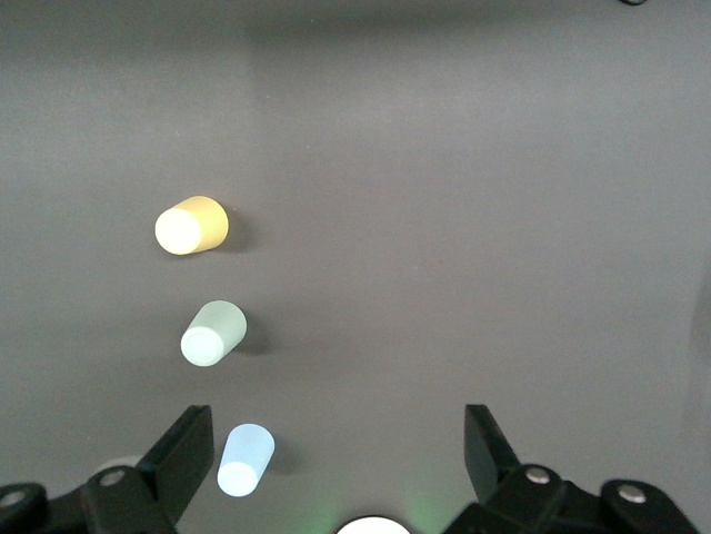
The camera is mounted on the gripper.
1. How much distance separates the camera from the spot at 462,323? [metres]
0.647m
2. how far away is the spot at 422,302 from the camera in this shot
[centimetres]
63.8cm
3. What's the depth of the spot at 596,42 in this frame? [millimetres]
557mm
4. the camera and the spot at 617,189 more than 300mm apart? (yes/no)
yes
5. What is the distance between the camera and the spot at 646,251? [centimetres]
62.5cm
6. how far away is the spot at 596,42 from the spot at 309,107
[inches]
15.2in
